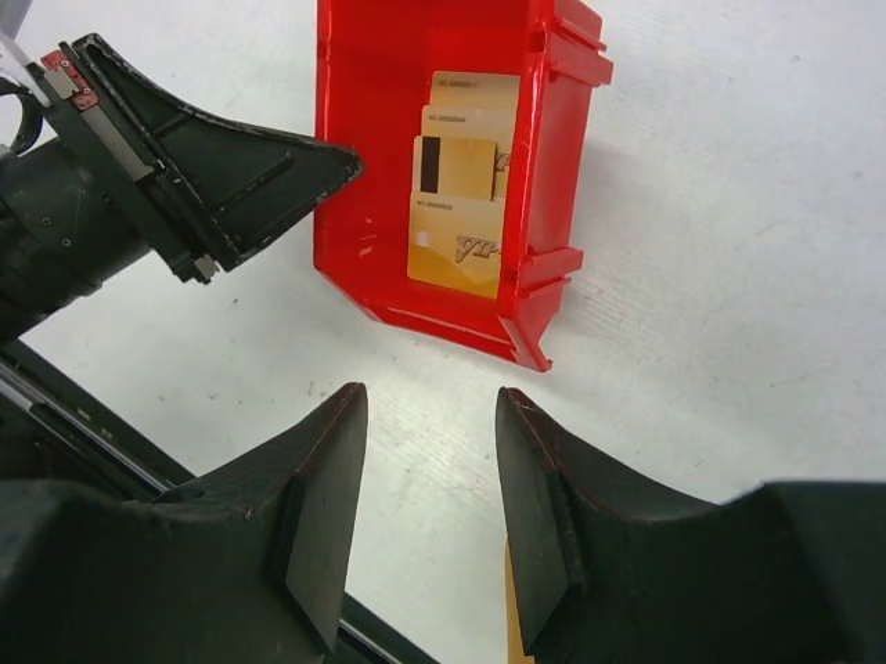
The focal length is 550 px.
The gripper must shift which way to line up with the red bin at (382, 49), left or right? left
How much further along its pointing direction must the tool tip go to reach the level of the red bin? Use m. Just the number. 0.208
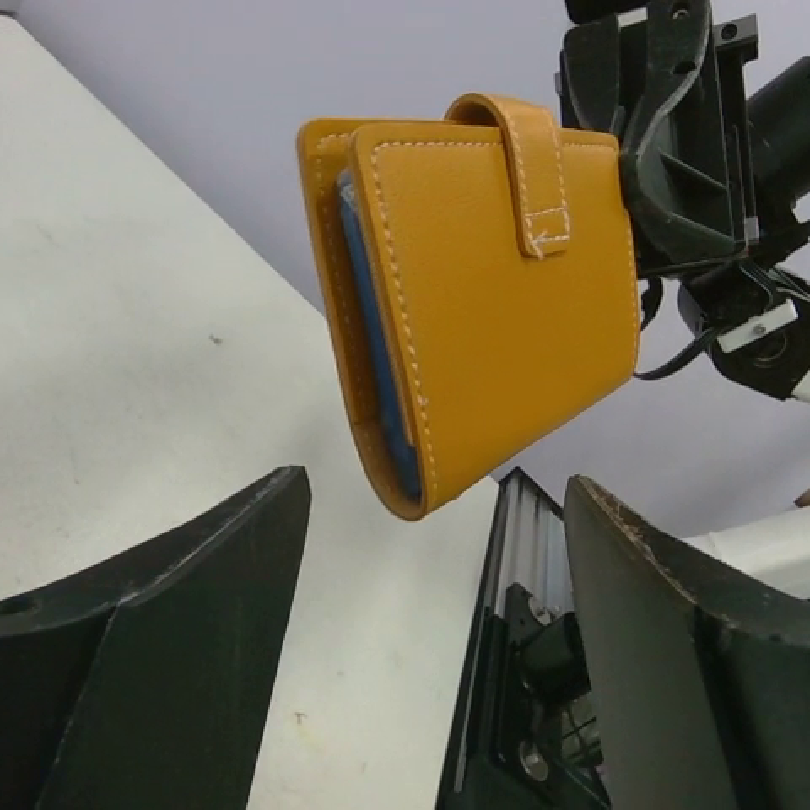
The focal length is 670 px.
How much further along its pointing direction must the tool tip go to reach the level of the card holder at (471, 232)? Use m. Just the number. 0.028
